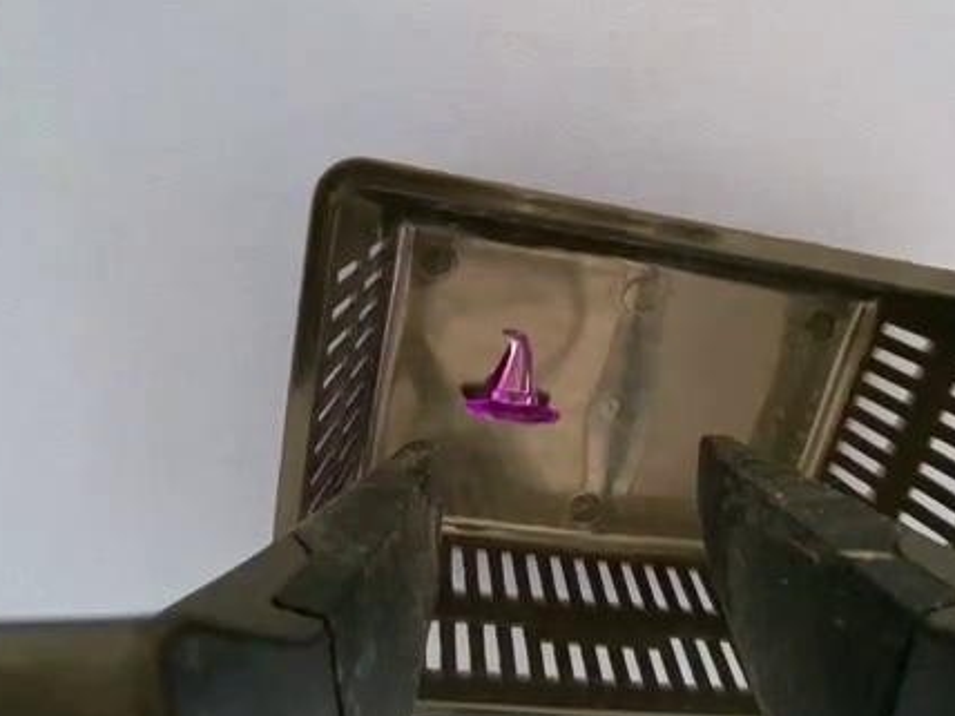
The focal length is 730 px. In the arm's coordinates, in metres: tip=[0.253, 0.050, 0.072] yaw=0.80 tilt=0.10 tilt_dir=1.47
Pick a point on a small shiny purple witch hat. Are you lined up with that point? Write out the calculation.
Small shiny purple witch hat: at (505, 398)
Going straight down, the gripper lands at: (519, 354)
Offset right in the picture ≈ -0.004 m
Offset up in the picture ≈ -0.011 m
Picture right, in the arm's axes = (cos(yaw), sin(yaw)) = (cos(0.80), sin(0.80)) = (0.697, 0.717)
Picture up, in the arm's axes = (-sin(yaw), cos(yaw)) = (-0.717, 0.697)
Move = offset right × picture right + offset up × picture up = -0.004 × (0.697, 0.717) + (-0.011) × (-0.717, 0.697) = (0.005, -0.011) m
Target = tip + move = (0.253, 0.050) + (0.005, -0.011) = (0.258, 0.039) m
Distance to move = √(0.005² + (-0.011)²) = 0.012 m
Lined up (within 0.02 m)? 0.012 < 0.02, so yes
